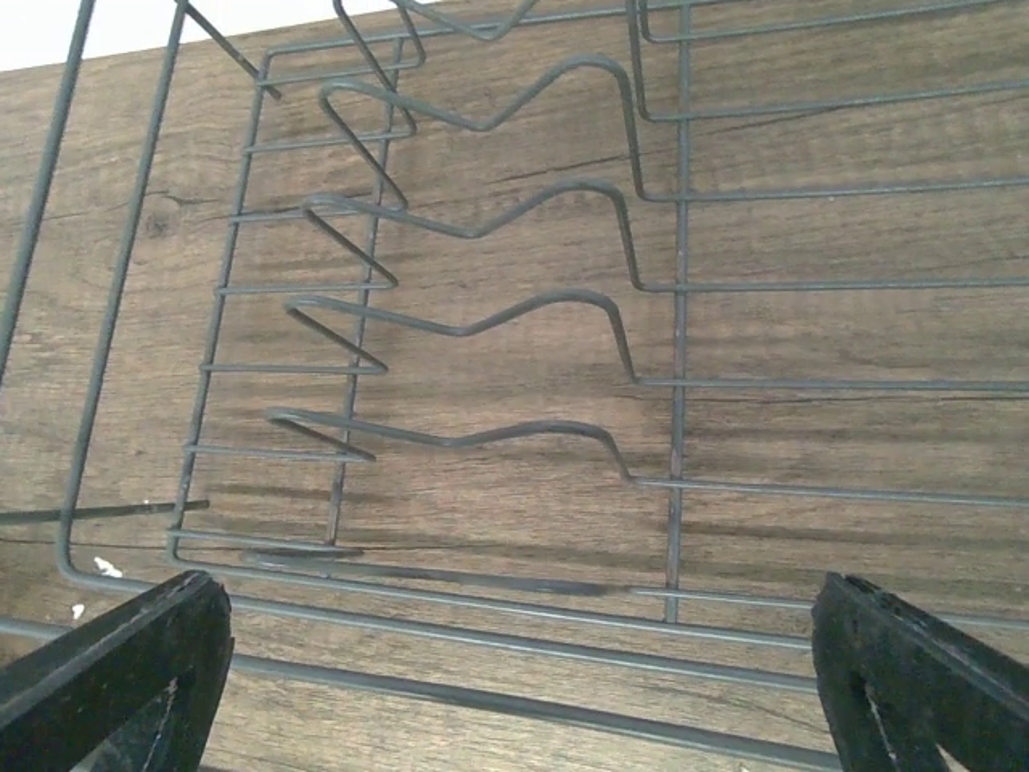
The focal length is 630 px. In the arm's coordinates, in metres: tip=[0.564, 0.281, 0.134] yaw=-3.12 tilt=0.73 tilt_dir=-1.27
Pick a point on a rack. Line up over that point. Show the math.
Rack: pixel (327, 563)
Going straight down, the gripper lands at: (603, 582)
Gap right in the image: about -0.097 m
Gap up in the image: about 0.005 m
Image right, in the arm's axes = (cos(yaw), sin(yaw)) = (cos(-3.12), sin(-3.12)) = (-1.000, -0.022)
Image up, in the arm's axes = (-sin(yaw), cos(yaw)) = (0.022, -1.000)
Move = gap right * image right + gap up * image up = -0.097 * (-1.000, -0.022) + 0.005 * (0.022, -1.000) = (0.097, -0.003) m
New position = tip + move = (0.564, 0.281) + (0.097, -0.003) = (0.661, 0.278) m
Length of the move = sqrt(0.097^2 + (-0.003)^2) = 0.097 m
Lined up before moving (within 0.02 m)? 0.097 >= 0.02, so no
